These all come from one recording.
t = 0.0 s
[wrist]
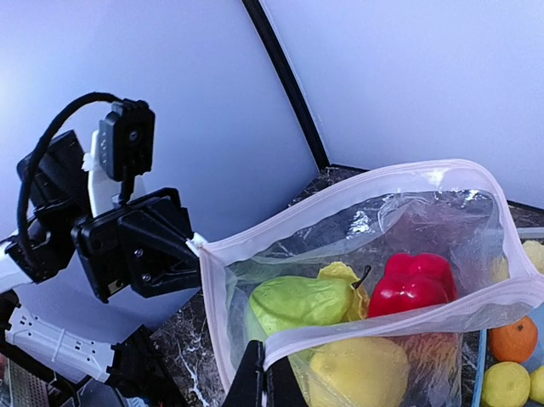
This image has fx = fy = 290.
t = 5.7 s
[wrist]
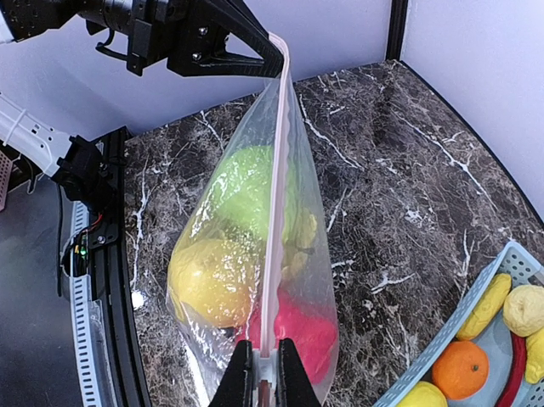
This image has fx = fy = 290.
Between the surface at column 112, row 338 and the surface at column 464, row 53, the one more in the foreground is the surface at column 112, row 338.
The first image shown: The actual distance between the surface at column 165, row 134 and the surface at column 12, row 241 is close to 42.2 centimetres.
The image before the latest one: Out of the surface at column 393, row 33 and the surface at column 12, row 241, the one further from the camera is the surface at column 393, row 33.
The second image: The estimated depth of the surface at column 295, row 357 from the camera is 7.9 centimetres.
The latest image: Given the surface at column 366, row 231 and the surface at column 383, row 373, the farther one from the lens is the surface at column 366, row 231.
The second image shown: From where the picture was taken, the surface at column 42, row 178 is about 58.8 centimetres away.
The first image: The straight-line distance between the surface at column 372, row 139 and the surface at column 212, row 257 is 66.6 centimetres.
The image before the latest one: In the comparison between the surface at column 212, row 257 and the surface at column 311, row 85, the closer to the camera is the surface at column 212, row 257.
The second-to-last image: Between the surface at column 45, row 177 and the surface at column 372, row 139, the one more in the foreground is the surface at column 45, row 177.
